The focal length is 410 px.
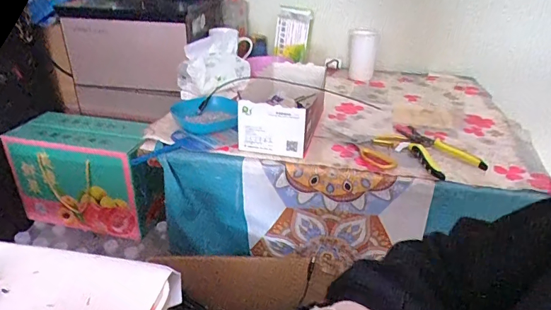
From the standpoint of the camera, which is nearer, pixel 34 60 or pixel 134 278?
pixel 134 278

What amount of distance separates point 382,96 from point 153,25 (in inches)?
20.75

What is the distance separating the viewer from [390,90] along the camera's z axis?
101.8cm

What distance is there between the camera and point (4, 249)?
0.525 meters

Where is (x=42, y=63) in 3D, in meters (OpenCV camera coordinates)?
(-0.563, -0.221, 0.981)

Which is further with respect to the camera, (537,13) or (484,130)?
(484,130)

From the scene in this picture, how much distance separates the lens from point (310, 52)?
1081 millimetres

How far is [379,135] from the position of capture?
774 mm

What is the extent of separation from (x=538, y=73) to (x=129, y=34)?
93.2 centimetres

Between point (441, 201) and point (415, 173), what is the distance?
0.062 m

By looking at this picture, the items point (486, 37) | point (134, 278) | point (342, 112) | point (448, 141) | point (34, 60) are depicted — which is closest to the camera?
point (134, 278)

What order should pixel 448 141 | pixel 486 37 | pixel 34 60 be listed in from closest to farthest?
pixel 486 37, pixel 448 141, pixel 34 60

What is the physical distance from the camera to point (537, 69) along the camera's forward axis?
0.933 metres

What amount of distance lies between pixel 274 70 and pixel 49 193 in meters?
0.594

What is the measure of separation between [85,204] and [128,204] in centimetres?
10.2

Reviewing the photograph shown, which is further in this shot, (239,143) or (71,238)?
(71,238)

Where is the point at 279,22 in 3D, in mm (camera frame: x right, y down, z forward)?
(11, -339, 1048)

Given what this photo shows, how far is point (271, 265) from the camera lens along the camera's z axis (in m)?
0.808

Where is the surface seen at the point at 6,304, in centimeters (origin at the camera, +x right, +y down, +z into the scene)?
(-29.9, 16.7, 45.1)

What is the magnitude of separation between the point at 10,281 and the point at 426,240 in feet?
1.534

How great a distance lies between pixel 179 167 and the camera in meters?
0.732

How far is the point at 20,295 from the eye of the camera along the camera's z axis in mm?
464

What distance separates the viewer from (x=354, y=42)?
991 millimetres
